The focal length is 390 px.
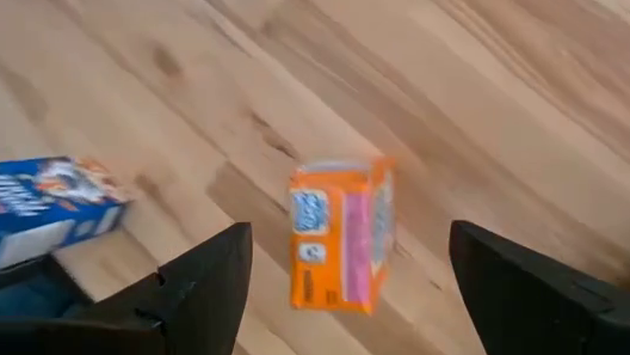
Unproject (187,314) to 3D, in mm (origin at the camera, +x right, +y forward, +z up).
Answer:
(-22, 68, -24)

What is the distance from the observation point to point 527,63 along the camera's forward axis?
0.852ft

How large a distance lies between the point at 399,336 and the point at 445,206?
0.114 m

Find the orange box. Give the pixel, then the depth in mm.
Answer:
[340, 242], 187 mm

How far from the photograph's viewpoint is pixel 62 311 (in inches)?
16.71

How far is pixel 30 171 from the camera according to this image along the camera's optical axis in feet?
1.061

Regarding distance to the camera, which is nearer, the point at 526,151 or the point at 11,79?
the point at 526,151

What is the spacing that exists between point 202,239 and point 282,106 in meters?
0.145

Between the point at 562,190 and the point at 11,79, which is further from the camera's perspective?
the point at 11,79

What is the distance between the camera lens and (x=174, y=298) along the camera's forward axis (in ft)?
0.214

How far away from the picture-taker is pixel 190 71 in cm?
34.1

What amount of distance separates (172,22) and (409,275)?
0.296 m

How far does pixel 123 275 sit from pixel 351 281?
0.987 ft

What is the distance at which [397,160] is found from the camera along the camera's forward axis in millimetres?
296

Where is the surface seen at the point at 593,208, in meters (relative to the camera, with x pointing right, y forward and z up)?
(0.190, 0.259, -0.021)

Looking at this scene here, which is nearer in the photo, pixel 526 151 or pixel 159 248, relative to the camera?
pixel 526 151

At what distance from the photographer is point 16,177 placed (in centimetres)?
31.0

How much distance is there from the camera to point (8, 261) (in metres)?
0.286
